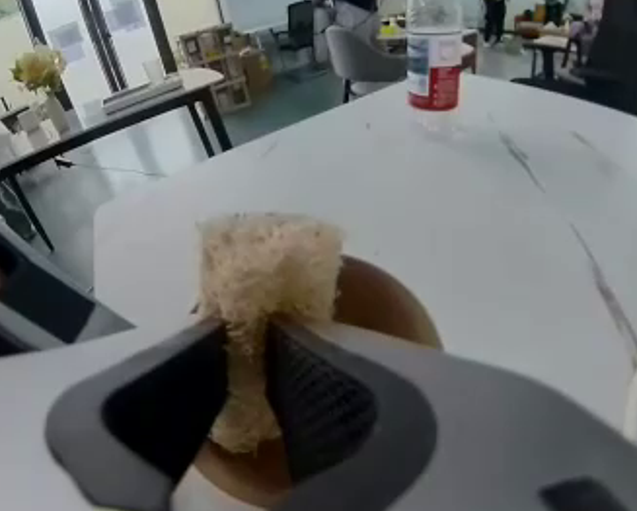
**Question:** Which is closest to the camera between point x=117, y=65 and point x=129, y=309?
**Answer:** Point x=129, y=309.

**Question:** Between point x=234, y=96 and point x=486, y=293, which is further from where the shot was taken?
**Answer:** Point x=234, y=96.

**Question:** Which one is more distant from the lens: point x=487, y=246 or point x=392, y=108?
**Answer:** Point x=392, y=108.

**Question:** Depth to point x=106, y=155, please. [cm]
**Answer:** 234.8 cm.

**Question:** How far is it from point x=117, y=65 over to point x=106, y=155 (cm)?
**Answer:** 152.7 cm.

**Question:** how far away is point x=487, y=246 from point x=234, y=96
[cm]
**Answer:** 321.4 cm.

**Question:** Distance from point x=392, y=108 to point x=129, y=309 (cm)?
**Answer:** 43.7 cm.

